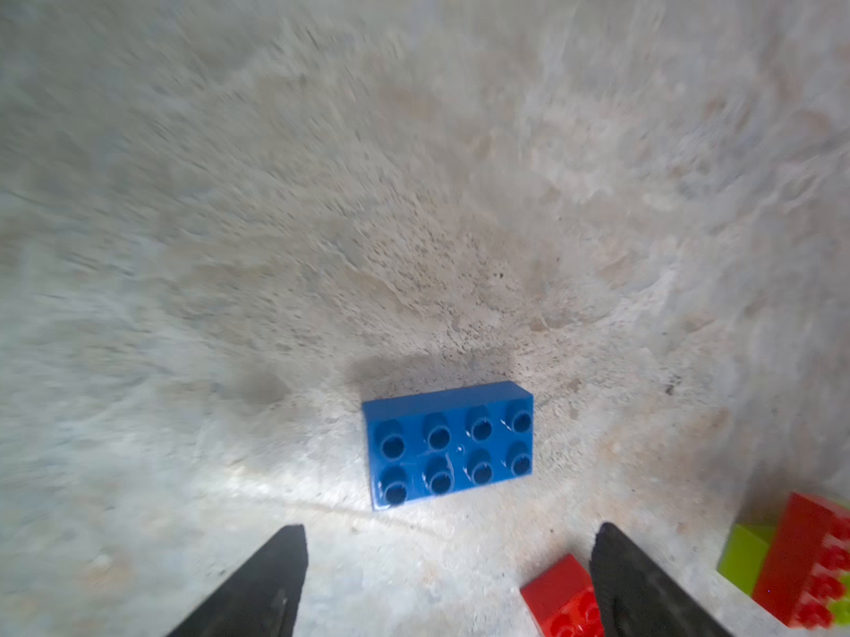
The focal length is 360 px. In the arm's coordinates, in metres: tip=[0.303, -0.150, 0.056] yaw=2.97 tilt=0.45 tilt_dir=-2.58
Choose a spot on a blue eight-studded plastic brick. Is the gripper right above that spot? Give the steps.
Blue eight-studded plastic brick: at (450, 446)
Going straight down, the gripper lands at: (424, 484)
Offset right in the picture ~ 0.009 m
Offset up in the picture ~ 0.010 m
Picture right, in the arm's axes = (cos(yaw), sin(yaw)) = (cos(2.97), sin(2.97)) = (-0.985, 0.171)
Picture up, in the arm's axes = (-sin(yaw), cos(yaw)) = (-0.171, -0.985)
Move = offset right * picture right + offset up * picture up = 0.009 * (-0.985, 0.171) + 0.010 * (-0.171, -0.985) = (-0.011, -0.008) m
New position = tip + move = (0.303, -0.150) + (-0.011, -0.008) = (0.292, -0.158) m
Length of the move = sqrt((-0.011)**2 + (-0.008)**2) = 0.014 m
Lined up (within 0.02 m)? 0.014 < 0.02, so yes
